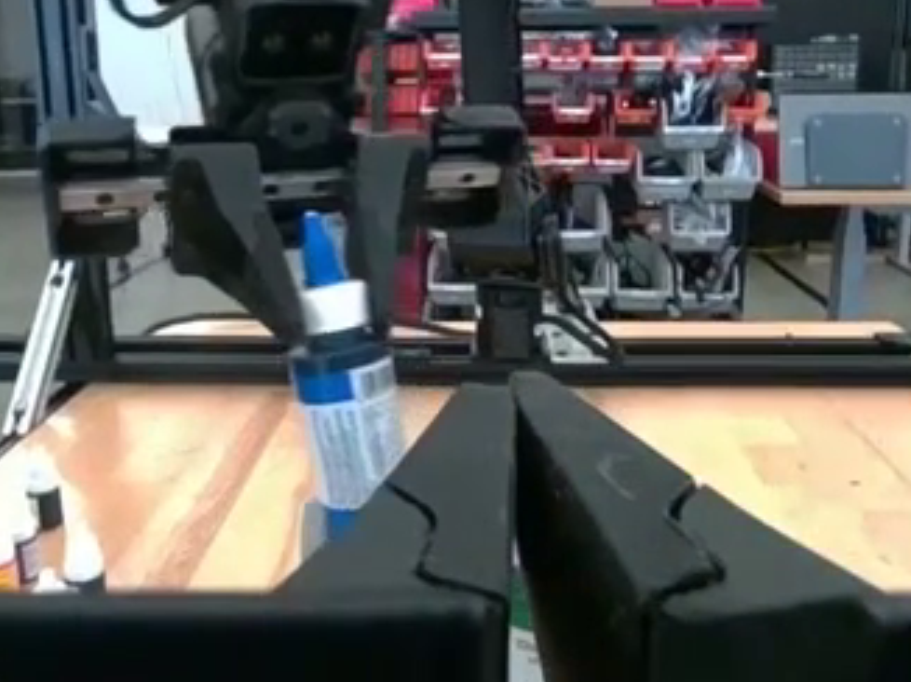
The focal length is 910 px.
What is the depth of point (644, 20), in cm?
220.1
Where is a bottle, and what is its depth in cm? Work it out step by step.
Pixel: (345, 387)
Edge pixels: (295, 381), (390, 360)
Apparent size = sqrt((390 - 295)^2 + (381 - 360)^2) = 97 px
True size ≈ 3.3 cm
Distance = focal length * true size / apparent size = 910 * 3.3 / 97 = 31.0 cm
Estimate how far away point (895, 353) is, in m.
0.75
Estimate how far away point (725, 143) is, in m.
2.22
